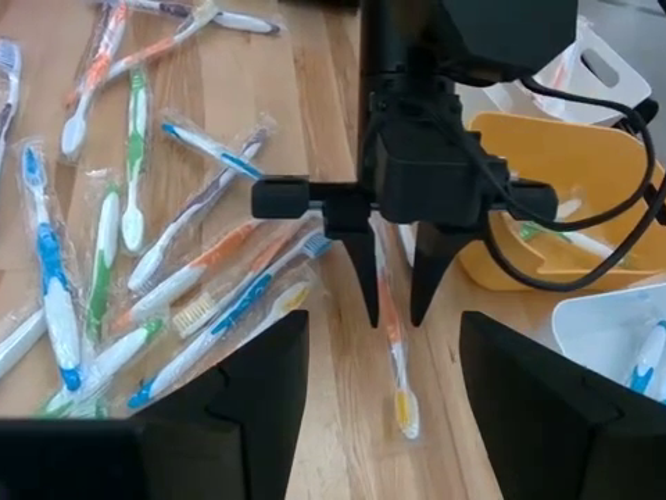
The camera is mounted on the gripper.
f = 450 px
Question: From the camera's point of view, is the surface at (330, 249) or the surface at (422, 71) farther away?
a: the surface at (422, 71)
b: the surface at (330, 249)
Answer: b

Question: Which is closer to the camera if you compare the surface at (547, 342) and the surface at (476, 396)?
a: the surface at (547, 342)
b: the surface at (476, 396)
Answer: b

Question: Depth of the orange-handled toothbrush located at (400, 378) from the viewer?
a: 49.9 centimeters
b: 31.2 centimeters
c: 12.1 centimeters
d: 19.4 centimeters
Answer: b

